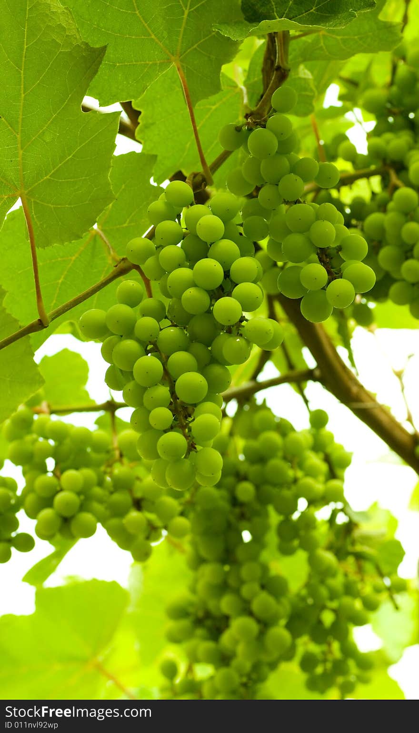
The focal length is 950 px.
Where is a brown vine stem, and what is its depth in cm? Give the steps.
Pixel: (34, 263)
Edges: (22, 193), (45, 328)
Size in pixels = √((45 − 22)² + (328 − 193)²) = 137 px
Actual size ≈ 7.1 cm
Depth = focal length × actual size / size in pixels = 950 × 7.1 / 137 = 49.2 cm
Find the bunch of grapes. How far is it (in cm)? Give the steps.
Pixel: (254, 587)
Edges: (255, 697), (291, 426)
Size in pixels = √((291 − 255)² + (697 − 426)²) = 273 px
Actual size ≈ 21.2 cm
Depth = focal length × actual size / size in pixels = 950 × 21.2 / 273 = 73.8 cm
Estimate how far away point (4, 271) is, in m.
0.589
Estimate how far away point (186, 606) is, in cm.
78.5
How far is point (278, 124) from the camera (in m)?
0.468
